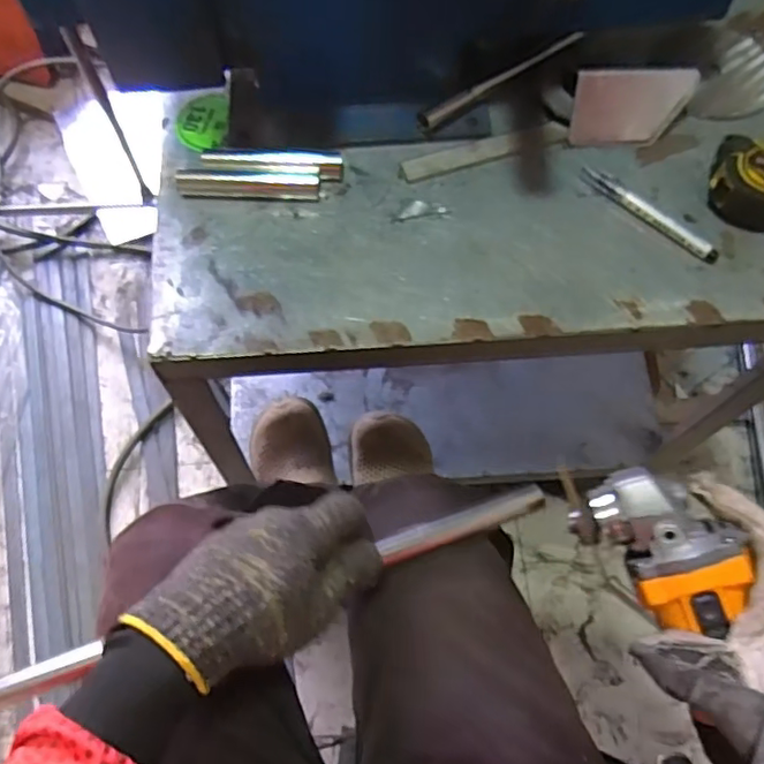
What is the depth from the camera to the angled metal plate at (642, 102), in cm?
58.4
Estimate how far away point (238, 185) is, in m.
0.58
